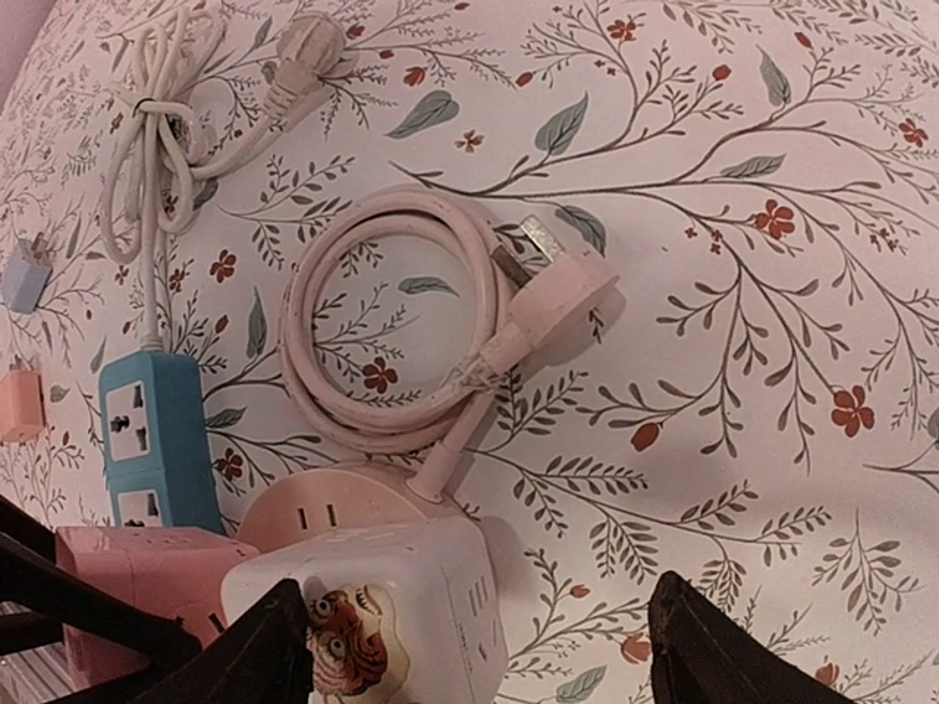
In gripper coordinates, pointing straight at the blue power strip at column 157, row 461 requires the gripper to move down.
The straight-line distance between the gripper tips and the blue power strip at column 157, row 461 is 166 mm.
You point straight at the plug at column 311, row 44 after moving 74 mm to the left and 133 mm up.
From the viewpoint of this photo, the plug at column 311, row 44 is 193 mm away.
